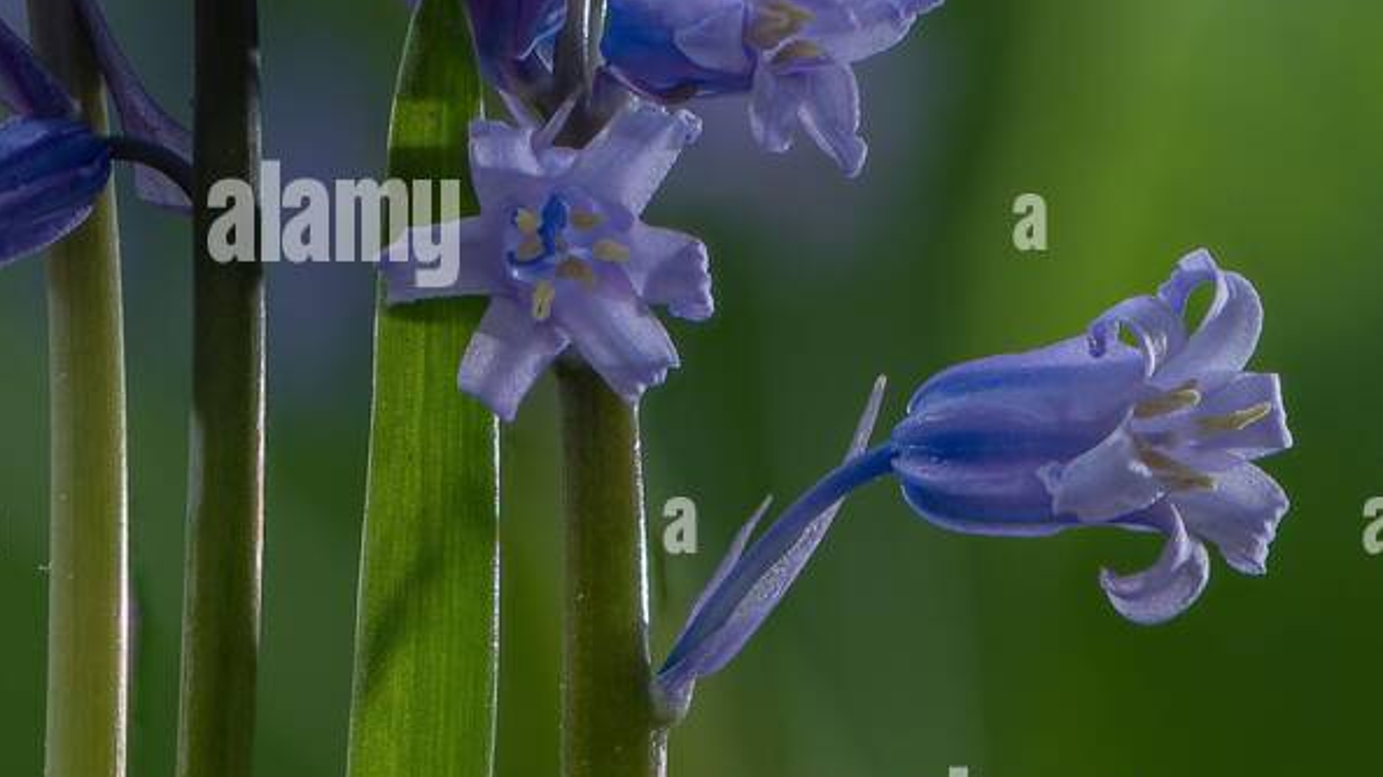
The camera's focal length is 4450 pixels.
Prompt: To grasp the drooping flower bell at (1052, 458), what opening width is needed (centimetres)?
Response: 1.3 centimetres.

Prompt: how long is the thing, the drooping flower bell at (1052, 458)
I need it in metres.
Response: 0.032 metres.

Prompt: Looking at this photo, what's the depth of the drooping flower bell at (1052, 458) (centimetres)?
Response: 20.9 centimetres.

